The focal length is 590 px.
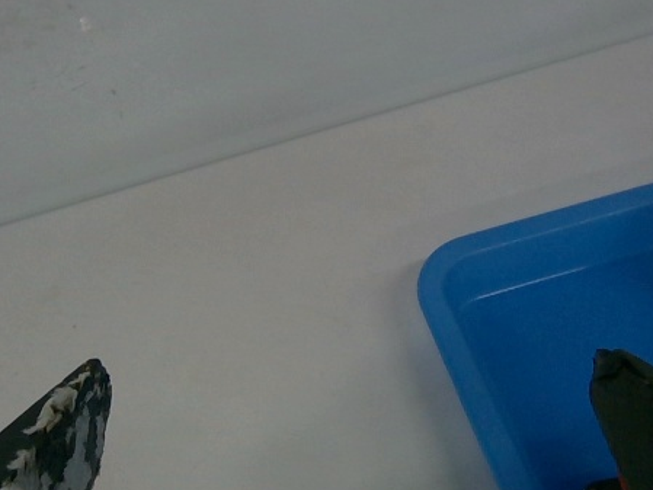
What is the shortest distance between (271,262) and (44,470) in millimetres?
294

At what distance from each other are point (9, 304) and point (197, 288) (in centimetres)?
13.0

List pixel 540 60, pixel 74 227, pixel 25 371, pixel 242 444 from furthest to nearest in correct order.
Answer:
pixel 540 60 → pixel 74 227 → pixel 25 371 → pixel 242 444

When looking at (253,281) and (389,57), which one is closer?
(253,281)

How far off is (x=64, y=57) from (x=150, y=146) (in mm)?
85

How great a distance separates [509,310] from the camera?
0.320 m

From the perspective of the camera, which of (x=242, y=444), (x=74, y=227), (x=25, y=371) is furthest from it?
(x=74, y=227)

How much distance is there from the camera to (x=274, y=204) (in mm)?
401

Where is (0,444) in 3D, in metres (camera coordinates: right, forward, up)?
(-0.043, 0.074, -0.026)

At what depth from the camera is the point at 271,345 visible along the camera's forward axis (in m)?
0.331

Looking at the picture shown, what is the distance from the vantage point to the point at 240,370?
0.324m

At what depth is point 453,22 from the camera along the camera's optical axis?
17.56 inches

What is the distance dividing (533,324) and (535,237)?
1.83 inches

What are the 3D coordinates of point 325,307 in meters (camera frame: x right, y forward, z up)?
(-0.001, 0.342, -0.037)

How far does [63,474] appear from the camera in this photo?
8.1 cm

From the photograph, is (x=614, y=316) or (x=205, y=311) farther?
(x=205, y=311)

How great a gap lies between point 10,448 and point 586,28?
515 millimetres

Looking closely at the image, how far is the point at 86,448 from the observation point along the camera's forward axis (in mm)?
87

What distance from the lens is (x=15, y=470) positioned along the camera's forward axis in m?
0.070

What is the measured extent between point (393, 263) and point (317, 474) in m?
0.131

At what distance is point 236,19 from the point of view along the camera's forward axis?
406mm

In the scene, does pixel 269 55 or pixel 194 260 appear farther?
pixel 269 55

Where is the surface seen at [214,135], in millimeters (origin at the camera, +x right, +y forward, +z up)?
(-87, 449, 85)
